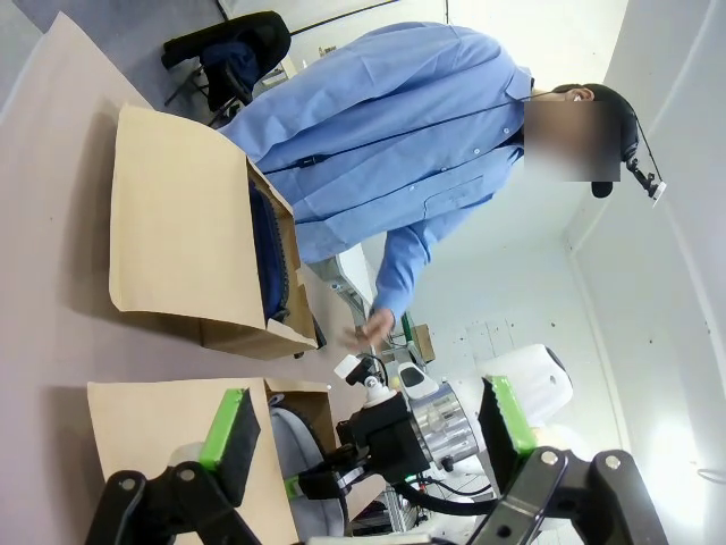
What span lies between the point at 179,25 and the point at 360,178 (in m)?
2.033

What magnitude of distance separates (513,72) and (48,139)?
0.750m

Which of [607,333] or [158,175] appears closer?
[158,175]

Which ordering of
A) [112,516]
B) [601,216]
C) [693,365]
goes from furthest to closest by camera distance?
1. [601,216]
2. [693,365]
3. [112,516]

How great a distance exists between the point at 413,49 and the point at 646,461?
4.097 meters

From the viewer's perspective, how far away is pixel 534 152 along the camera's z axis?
0.686 meters

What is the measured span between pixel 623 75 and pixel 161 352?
3630mm

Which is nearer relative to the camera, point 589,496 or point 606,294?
point 589,496

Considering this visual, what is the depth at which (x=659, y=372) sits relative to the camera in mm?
2831

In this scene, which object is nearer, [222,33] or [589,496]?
[589,496]

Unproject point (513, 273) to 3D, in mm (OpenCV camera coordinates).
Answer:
(1630, -60, 4268)

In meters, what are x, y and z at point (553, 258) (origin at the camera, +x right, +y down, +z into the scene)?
(2.118, -0.225, 4.259)

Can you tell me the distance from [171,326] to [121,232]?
133mm

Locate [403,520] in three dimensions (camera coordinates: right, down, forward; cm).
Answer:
(20.8, 124.7, 186.9)

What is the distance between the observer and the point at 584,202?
12.437 ft

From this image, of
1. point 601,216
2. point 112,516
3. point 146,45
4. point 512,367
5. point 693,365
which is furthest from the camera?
point 601,216

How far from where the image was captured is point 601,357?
369.0 centimetres

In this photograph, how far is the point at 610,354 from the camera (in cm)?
367.0

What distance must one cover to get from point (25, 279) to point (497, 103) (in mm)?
767

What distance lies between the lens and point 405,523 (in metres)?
1.877

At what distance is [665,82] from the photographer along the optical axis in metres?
2.108

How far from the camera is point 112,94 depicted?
1.182 feet

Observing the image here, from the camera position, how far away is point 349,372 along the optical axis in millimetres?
444
